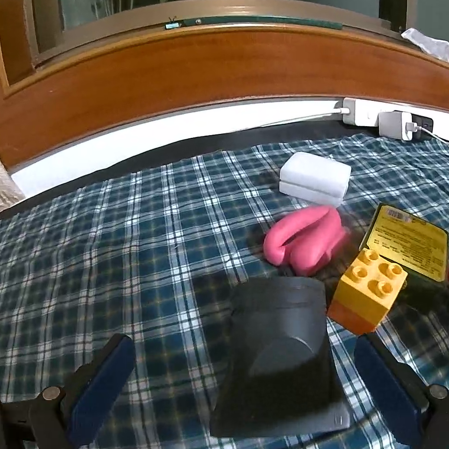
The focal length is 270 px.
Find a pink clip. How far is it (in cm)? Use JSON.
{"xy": [306, 239], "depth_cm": 17.1}
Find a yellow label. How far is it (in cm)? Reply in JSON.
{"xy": [402, 237], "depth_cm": 16.2}
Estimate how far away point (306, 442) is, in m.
0.108
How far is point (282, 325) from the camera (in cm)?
10.8
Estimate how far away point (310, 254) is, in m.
0.165
